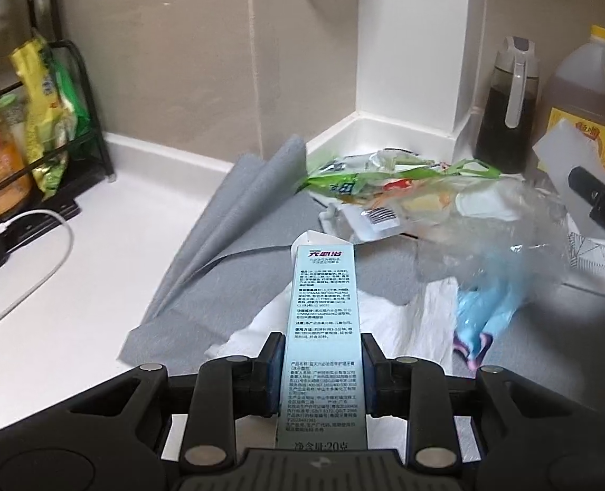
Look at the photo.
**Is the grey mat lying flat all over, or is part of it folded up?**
Partly folded up

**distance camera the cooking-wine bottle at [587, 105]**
Looks like 39.5 cm.

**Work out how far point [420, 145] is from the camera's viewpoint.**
Somewhere near 53.2 cm.

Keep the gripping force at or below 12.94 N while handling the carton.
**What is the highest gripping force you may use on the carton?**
12.94 N

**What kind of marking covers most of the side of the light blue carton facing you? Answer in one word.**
Text

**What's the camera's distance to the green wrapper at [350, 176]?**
Around 43.0 cm.

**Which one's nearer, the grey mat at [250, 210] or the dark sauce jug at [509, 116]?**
Pretty sure it's the grey mat.

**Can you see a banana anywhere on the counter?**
No, there isn't one.

